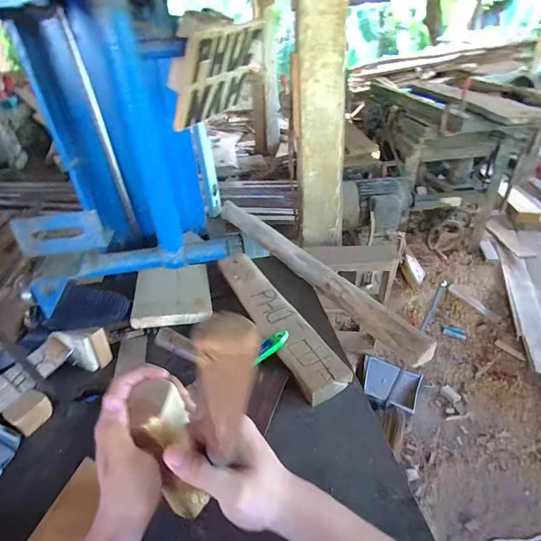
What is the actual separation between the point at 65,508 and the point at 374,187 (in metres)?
1.435

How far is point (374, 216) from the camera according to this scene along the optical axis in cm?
145.4

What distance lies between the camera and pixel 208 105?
566mm

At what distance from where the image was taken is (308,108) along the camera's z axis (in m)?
1.099

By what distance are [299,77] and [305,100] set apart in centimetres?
6.7

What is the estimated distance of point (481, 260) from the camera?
6.343 ft

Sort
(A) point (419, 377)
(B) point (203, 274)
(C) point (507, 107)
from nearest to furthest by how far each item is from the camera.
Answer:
(B) point (203, 274) < (A) point (419, 377) < (C) point (507, 107)

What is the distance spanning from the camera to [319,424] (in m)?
0.476

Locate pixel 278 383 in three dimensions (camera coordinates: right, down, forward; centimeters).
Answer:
(1.3, 17.3, 52.6)

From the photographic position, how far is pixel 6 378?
0.502 metres

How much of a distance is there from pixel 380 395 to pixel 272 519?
1185 millimetres

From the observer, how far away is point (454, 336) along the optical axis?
5.349 feet

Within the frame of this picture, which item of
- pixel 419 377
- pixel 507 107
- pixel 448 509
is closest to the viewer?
pixel 448 509

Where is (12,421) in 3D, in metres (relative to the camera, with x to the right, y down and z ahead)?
(-0.361, 0.211, 0.480)

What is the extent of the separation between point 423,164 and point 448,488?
1446 mm

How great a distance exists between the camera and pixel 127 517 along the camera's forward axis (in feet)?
0.956

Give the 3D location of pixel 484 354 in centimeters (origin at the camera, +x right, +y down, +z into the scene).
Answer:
(95.5, 37.5, 153.7)

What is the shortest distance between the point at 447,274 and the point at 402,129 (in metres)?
0.825

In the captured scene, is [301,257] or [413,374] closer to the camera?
[301,257]

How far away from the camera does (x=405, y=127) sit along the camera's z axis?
5.558 feet

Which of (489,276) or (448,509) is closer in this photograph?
(448,509)

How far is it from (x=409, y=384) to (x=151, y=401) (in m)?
1.289

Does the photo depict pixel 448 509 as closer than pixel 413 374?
Yes
